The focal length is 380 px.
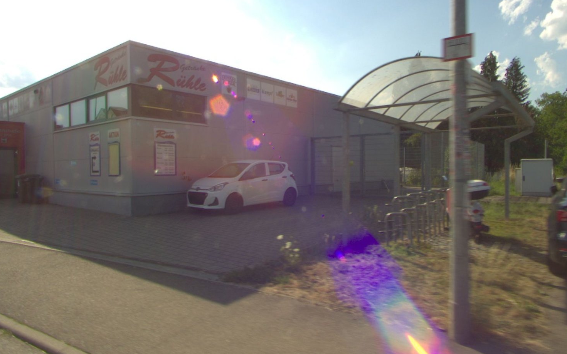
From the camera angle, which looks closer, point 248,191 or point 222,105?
point 248,191

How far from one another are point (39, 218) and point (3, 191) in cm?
723

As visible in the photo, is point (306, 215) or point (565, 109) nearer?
point (306, 215)

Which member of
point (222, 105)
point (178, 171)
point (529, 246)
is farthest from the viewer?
point (222, 105)

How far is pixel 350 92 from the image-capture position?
644 centimetres

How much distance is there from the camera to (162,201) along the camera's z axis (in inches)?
441

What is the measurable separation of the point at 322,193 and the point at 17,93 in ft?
47.3

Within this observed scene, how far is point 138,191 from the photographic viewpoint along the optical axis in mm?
10723

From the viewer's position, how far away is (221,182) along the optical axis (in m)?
10.6

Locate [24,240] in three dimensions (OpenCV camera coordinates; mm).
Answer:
(-5539, 1316, 8224)

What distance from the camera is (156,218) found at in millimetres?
10065

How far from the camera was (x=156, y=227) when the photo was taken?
29.1 feet

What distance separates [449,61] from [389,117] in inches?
201

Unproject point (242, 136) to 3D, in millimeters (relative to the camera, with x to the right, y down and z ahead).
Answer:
(-1487, -1393, 13684)

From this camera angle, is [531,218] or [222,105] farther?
[222,105]

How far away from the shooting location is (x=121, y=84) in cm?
1086

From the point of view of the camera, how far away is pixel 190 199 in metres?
10.9

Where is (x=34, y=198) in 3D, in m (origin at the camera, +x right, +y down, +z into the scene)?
(-9.30, 0.77, 14.36)

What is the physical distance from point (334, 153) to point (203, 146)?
25.6 ft

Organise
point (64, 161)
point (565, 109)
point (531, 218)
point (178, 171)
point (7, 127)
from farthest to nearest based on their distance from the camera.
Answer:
point (565, 109)
point (7, 127)
point (64, 161)
point (178, 171)
point (531, 218)

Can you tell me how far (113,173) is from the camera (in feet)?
37.4

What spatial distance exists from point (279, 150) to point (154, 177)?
5595mm

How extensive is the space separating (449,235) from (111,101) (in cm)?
1026
